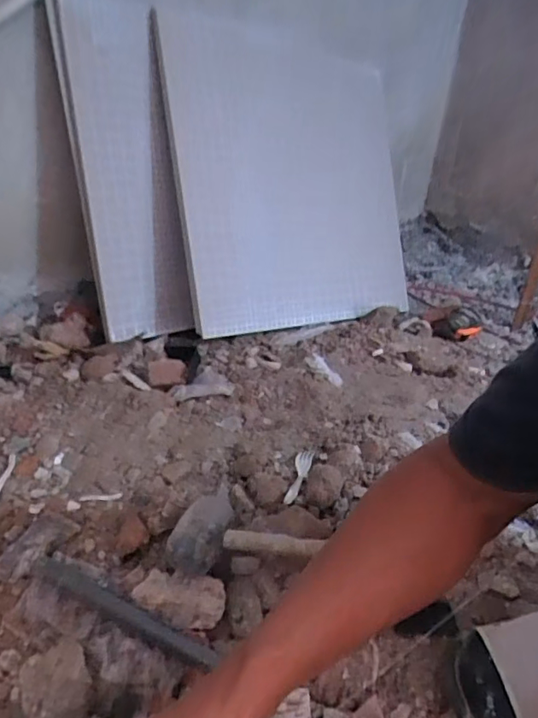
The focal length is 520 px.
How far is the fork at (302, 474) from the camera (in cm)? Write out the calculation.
Edges: (306, 450), (291, 504)
Real size ≈ 7.9 cm
Apparent size = √((306 − 291)² + (504 − 450)²) = 56 px
Distance = focal length × real size / apparent size = 520 × 7.9 / 56 = 73.4 cm
